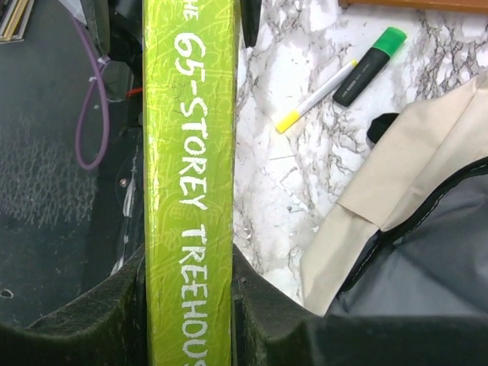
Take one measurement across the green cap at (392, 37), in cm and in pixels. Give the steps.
Physical size ≈ 3.3 cm
Edges: (382, 50), (400, 29)
Apparent size = √((400 − 382)² + (50 − 29)²) = 28 px
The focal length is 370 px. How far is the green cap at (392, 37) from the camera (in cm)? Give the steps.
Depth = focal length × physical size / apparent size = 370 × 3.3 / 28 = 43.6 cm
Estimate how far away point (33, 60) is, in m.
0.676
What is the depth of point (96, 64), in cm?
60.0
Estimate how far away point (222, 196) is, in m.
0.094
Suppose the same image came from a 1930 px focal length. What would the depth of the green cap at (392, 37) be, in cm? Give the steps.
Depth = focal length × physical size / apparent size = 1930 × 3.3 / 28 = 227.5 cm
